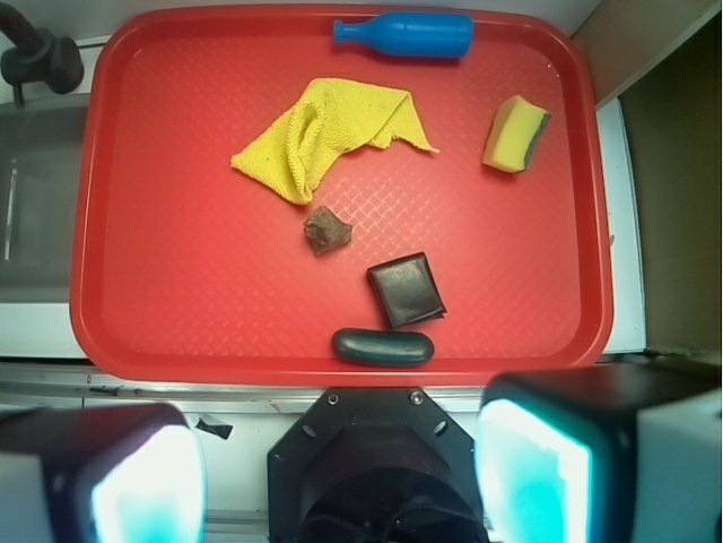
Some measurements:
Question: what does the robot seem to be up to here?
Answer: picking up objects from a tray

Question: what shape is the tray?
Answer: rectangle with rounded corners

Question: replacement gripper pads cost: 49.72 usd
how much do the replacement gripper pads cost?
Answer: 49.72 usd

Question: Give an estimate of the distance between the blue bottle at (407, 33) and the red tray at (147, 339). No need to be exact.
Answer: 32 cm.

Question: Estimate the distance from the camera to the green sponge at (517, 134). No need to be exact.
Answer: 28 cm.

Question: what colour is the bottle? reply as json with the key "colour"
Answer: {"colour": "blue"}

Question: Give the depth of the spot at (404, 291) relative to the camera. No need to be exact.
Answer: 28 cm.

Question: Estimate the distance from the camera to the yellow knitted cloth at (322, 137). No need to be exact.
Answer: 29 cm.

